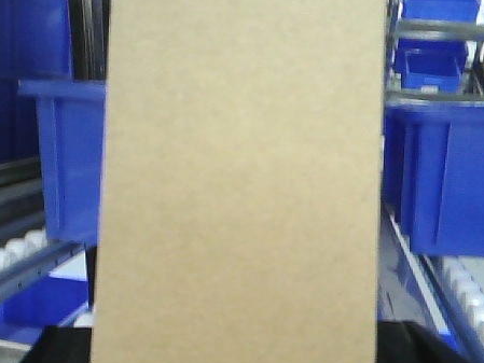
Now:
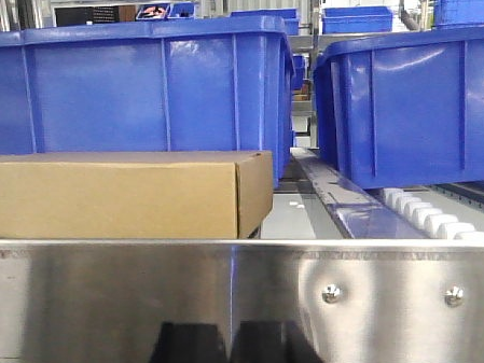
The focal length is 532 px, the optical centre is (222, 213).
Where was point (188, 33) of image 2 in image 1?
hidden
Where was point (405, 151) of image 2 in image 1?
[470, 223]
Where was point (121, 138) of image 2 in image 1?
hidden
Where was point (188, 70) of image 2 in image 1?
hidden
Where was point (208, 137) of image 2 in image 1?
hidden
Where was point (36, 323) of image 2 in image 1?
out of view
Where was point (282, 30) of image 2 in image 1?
hidden
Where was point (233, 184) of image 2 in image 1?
hidden
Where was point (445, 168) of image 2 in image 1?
out of view
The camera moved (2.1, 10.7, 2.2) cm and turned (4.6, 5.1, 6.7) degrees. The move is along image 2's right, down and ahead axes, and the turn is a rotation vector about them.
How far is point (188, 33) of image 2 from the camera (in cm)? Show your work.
In image 1: hidden, so can't triangulate
Depth ≈ 50.1 cm
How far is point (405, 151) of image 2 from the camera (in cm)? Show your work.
In image 1: (470, 223)
Lens distortion: small
Corrected for the turn = (470, 223) rotated by (-4.6, -5.1, -6.7) degrees = (417, 239)
Parallax in y = 239 - 151 = 88 px
Pixels from centre = 239 - 213 = 26 px
Depth = (focal length × move down - pixels from centre × move ahead) / parallax = (532 × 10.7 - 26 × 2.2) / 88 = (5692.4 - 57.2) / 88 = 5635.2 / 88 = 64.0 cm
